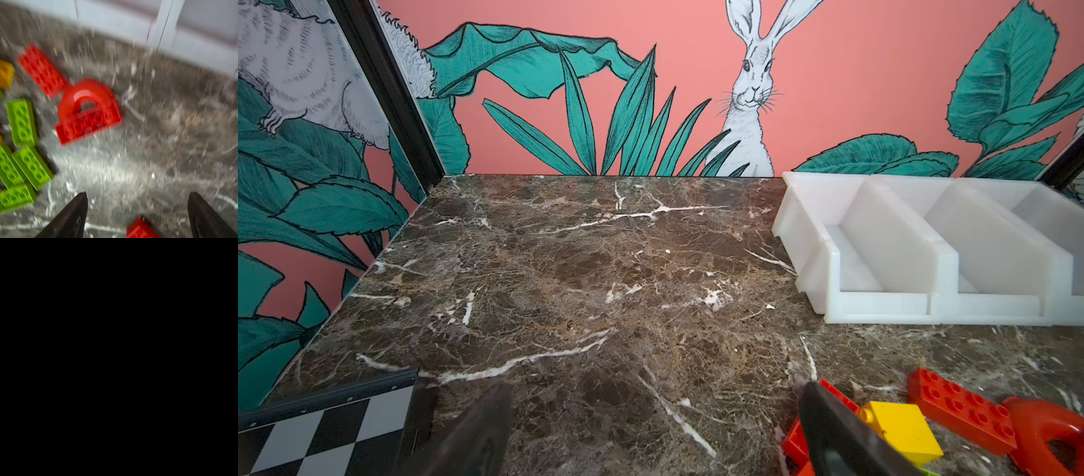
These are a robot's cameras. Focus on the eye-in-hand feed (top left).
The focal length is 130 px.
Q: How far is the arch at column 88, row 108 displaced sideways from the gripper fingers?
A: Left: 7.9cm
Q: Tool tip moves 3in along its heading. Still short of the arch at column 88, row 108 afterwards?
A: Yes
